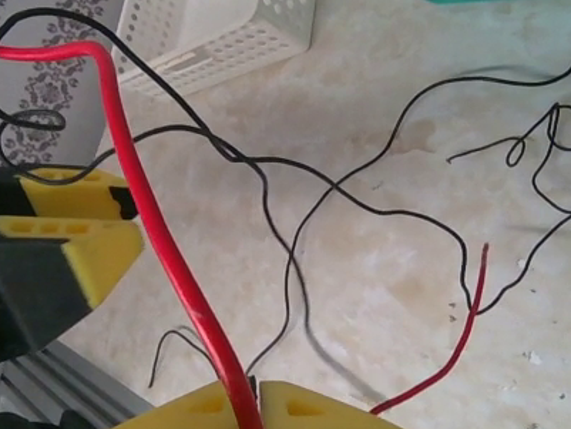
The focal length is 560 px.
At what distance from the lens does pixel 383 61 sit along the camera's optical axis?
1.522ft

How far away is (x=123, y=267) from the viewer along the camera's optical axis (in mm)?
250

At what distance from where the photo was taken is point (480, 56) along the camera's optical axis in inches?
15.88

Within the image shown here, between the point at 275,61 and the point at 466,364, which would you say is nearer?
the point at 466,364

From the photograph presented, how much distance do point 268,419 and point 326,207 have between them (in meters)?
0.387

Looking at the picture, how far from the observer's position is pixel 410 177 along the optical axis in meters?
0.415

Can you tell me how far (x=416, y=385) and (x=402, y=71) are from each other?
237 mm

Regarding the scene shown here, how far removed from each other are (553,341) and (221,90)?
16.56 inches

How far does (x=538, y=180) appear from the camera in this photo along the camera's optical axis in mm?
351

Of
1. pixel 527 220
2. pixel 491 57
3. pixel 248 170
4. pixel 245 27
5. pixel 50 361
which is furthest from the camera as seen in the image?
pixel 50 361

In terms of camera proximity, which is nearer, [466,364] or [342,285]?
[466,364]

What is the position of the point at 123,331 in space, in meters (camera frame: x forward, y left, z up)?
(0.610, 0.179, -0.128)

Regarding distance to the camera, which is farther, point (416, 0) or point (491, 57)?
point (416, 0)

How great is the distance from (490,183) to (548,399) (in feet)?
0.442

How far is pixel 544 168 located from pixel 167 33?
20.00 inches

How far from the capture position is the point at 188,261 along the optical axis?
565 mm

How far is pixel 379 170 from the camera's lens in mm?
436

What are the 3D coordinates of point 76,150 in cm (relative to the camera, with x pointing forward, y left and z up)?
(82.9, 31.7, 9.7)

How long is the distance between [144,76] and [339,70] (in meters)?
0.228

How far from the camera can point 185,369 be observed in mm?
521

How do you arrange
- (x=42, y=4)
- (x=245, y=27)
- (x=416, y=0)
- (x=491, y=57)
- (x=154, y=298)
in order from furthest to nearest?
(x=42, y=4)
(x=154, y=298)
(x=245, y=27)
(x=416, y=0)
(x=491, y=57)

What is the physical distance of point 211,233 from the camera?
55.4 cm

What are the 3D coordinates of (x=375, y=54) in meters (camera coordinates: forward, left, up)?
(0.472, -0.075, 0.135)
